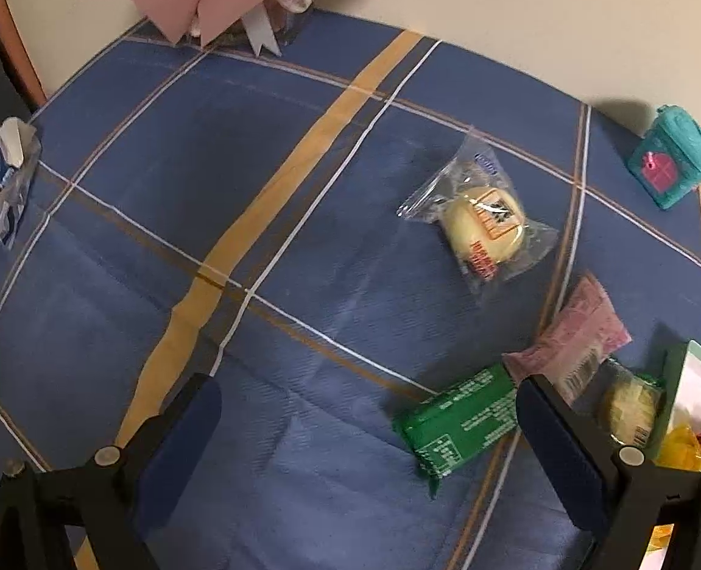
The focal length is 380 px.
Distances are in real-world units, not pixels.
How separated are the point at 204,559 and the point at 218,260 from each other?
0.208m

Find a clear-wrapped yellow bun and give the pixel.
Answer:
(484,219)

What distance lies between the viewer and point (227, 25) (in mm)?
247

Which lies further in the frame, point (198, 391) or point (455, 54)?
point (455, 54)

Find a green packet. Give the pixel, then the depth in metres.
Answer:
(460, 421), 0.199 metres

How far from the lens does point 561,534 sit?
0.614 ft

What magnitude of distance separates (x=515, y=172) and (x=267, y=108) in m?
0.236

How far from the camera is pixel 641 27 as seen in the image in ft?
0.770

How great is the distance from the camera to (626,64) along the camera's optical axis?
283 millimetres

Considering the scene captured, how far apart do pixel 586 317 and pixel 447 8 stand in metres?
0.374

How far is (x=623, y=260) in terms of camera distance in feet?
0.878

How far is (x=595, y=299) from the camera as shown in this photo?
22.4 cm

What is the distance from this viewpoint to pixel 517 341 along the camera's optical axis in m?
0.242

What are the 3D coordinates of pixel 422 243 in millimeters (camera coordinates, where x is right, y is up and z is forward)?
(53, 30, 269)

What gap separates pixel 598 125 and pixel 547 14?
0.143 m

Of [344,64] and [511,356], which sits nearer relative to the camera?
[511,356]

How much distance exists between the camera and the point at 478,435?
0.642 feet

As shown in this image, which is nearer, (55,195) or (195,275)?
(195,275)

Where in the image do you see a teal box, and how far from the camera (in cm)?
(671,160), 25.5 cm

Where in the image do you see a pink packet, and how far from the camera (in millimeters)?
[573,342], 206 millimeters

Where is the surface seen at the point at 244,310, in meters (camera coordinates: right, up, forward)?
(-0.071, -0.017, 0.244)

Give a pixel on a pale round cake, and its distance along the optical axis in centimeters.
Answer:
(627, 404), 20.3 centimeters
